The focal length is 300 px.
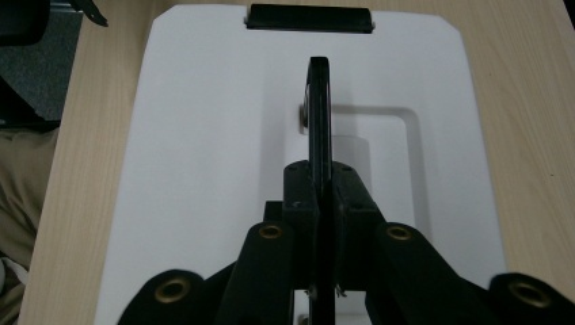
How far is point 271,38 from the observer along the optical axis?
6.02 inches

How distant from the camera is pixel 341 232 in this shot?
7.5 centimetres

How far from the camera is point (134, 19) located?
13.54 inches

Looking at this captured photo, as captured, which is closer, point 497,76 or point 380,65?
point 380,65

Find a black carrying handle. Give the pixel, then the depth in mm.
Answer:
(309, 18), 151 mm

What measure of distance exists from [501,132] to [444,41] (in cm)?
23.0

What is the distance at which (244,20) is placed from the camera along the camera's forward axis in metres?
0.15

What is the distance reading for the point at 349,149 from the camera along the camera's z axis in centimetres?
13.7

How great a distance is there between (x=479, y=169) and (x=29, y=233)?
45.8cm

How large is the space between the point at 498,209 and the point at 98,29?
1.591 feet

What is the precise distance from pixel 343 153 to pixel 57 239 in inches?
11.22

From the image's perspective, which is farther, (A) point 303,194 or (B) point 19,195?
(B) point 19,195

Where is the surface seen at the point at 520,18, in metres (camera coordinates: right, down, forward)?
(0.297, -0.184, 0.373)

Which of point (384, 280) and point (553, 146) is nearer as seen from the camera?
point (384, 280)

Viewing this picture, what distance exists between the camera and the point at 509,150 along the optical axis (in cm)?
32.2

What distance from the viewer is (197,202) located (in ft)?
0.38

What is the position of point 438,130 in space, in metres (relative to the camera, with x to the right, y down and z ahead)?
(0.070, -0.015, 0.136)

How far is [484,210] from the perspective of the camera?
0.395ft
